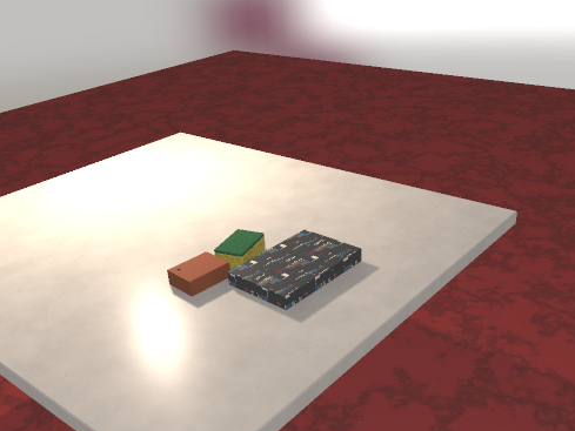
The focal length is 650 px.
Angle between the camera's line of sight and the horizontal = 25 deg
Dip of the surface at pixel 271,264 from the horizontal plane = 0 deg
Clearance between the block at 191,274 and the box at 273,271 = 1.8cm
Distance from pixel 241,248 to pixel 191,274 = 11.3cm
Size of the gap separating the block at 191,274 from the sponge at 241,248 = 0.9cm
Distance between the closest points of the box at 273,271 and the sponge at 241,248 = 1.6cm
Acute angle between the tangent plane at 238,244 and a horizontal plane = 0 deg
